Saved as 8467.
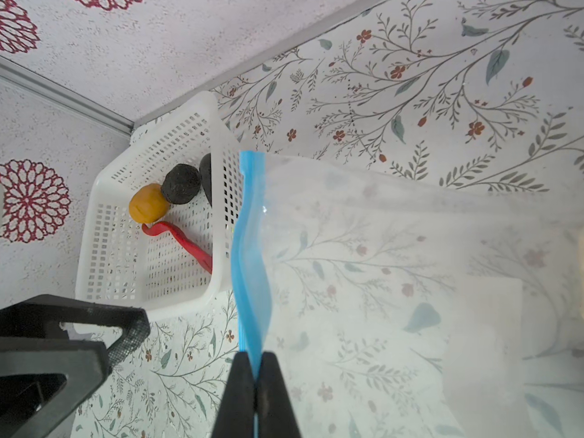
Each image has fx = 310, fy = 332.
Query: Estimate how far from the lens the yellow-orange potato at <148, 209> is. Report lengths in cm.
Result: 50.4 cm
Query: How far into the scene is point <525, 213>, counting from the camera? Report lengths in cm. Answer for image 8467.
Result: 26.9 cm
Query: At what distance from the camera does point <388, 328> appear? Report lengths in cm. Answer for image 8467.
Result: 30.9 cm
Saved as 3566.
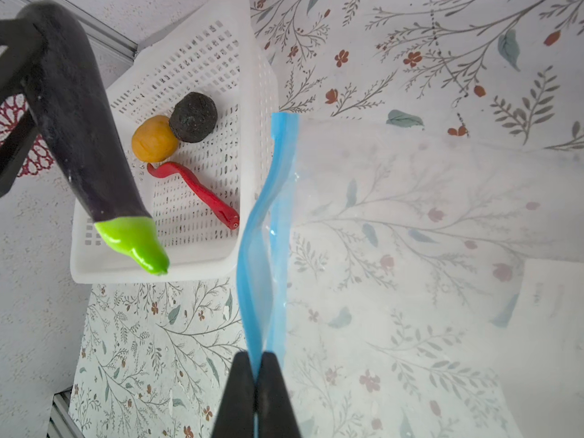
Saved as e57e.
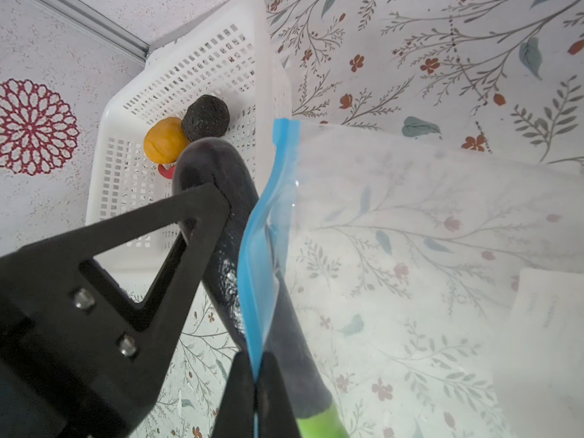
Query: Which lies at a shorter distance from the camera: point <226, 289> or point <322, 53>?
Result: point <226, 289>
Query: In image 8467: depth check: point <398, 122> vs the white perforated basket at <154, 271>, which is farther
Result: the white perforated basket at <154, 271>
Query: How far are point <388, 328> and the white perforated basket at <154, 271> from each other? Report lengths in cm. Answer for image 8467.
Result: 41.2 cm
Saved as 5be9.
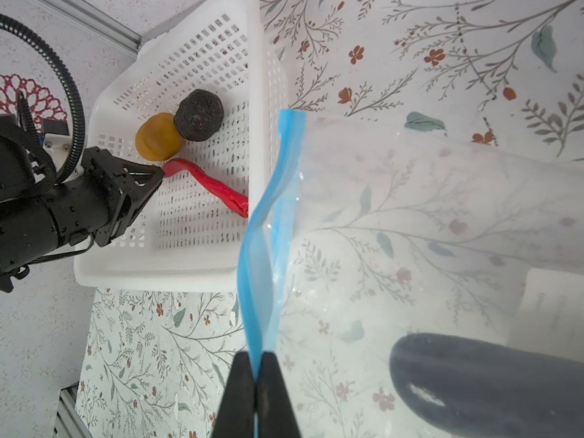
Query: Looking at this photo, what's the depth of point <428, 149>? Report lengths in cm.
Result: 26.0 cm
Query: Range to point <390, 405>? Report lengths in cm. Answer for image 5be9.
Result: 26.1 cm
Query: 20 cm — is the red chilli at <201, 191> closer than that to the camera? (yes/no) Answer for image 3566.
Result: no
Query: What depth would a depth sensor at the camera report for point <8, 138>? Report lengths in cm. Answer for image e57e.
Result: 49.5 cm
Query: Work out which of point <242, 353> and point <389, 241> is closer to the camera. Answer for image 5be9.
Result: point <242, 353>
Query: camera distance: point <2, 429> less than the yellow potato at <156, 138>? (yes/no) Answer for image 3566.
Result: no
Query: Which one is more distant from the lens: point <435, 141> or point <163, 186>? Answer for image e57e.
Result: point <163, 186>
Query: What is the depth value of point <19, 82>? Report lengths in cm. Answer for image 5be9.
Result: 49.4 cm
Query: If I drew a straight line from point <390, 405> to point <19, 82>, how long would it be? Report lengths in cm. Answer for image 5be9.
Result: 73.2 cm
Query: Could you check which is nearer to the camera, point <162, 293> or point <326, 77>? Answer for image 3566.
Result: point <326, 77>
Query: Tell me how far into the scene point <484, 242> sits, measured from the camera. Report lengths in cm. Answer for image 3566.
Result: 24.2 cm
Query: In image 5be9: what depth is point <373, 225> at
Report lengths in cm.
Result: 26.7 cm
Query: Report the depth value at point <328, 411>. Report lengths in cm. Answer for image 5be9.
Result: 28.8 cm
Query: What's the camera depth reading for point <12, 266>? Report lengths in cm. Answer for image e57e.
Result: 8.1 cm
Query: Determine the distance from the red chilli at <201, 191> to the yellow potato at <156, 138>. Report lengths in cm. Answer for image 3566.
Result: 11.0 cm
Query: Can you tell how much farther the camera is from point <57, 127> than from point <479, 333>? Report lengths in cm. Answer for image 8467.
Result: 38.1 cm
